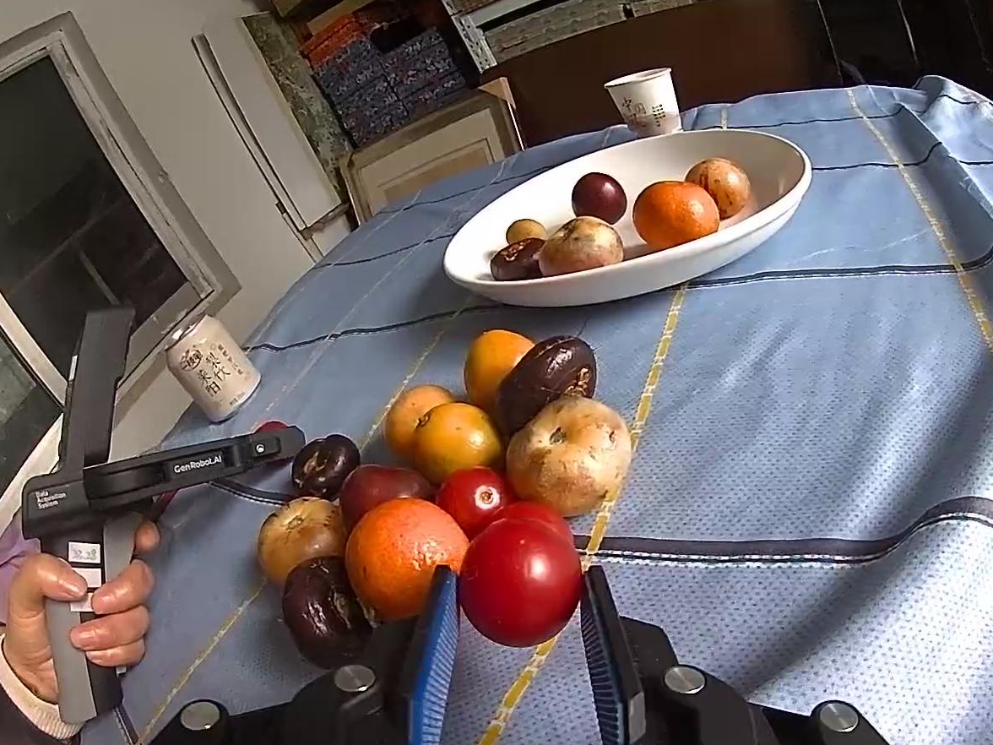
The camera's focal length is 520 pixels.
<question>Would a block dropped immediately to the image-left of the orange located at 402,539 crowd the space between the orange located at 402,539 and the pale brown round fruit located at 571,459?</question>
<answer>No</answer>
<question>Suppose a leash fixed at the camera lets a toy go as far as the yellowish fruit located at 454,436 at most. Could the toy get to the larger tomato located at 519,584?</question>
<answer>Yes</answer>
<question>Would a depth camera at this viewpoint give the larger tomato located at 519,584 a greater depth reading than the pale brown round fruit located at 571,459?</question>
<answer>No</answer>
